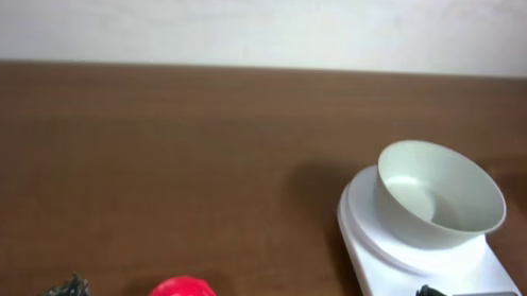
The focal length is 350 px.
Question: Is the round white bowl at [440, 202] over 30 centimeters across?
Answer: no

Question: If the round white bowl at [440, 202] is your reference, is the scale at [397, 266] up or down in this image?
Answer: down

Question: which way should the scale at [397, 266] move sideways to be horizontally centered in the image? one word please.
Answer: left

